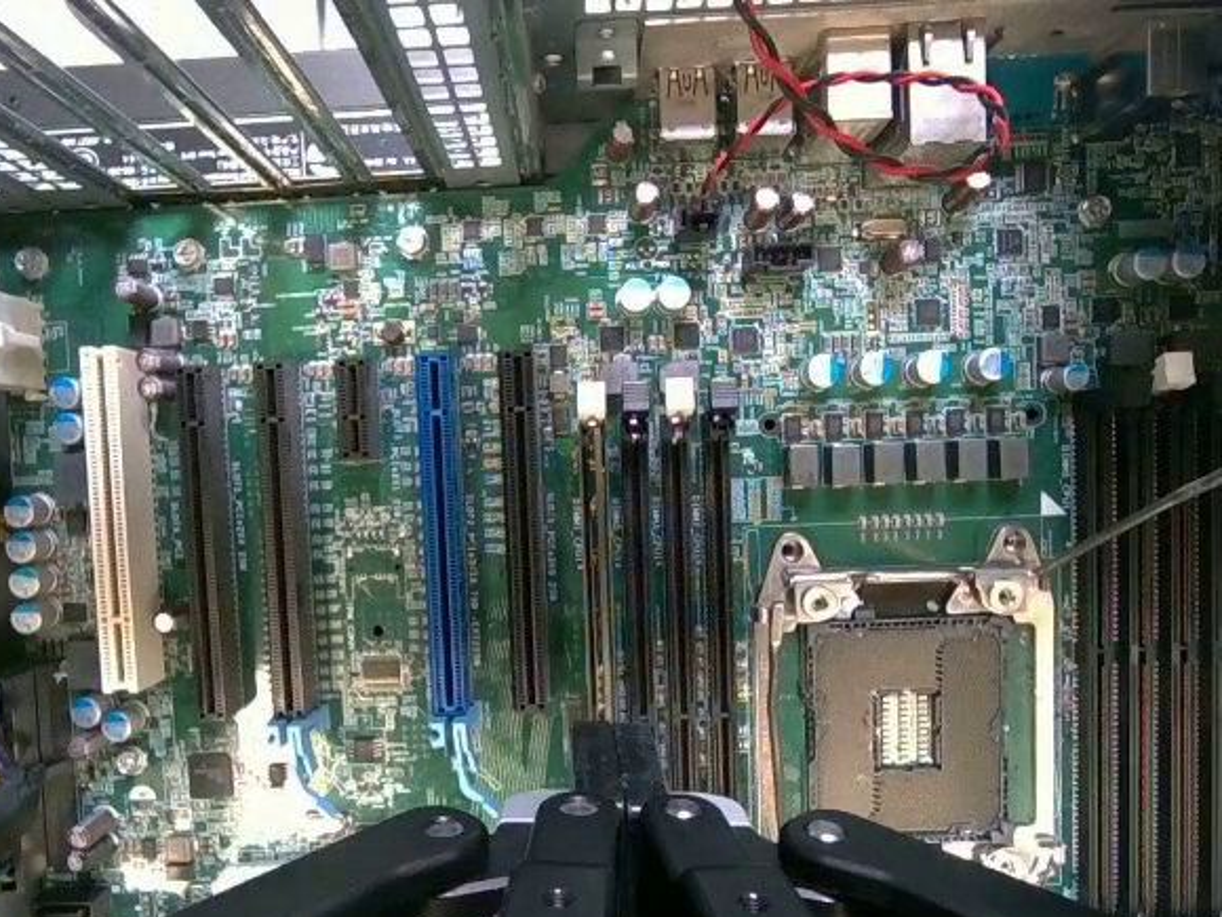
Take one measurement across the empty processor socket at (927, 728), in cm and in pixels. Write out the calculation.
Actual size ≈ 4.9 cm
Opposite edges: (812, 728), (1001, 728)
Size in pixels = 1001 - 812 = 189 px
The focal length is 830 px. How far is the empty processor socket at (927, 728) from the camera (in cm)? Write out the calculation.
Distance = focal length × actual size / size in pixels = 830 × 4.9 / 189 = 21.5 cm
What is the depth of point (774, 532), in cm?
21.4
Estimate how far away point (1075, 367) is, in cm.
20.4
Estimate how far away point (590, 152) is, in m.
0.21
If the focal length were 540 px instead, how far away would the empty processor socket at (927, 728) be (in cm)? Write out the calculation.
Distance = focal length × actual size / size in pixels = 540 × 4.9 / 189 = 14.0 cm
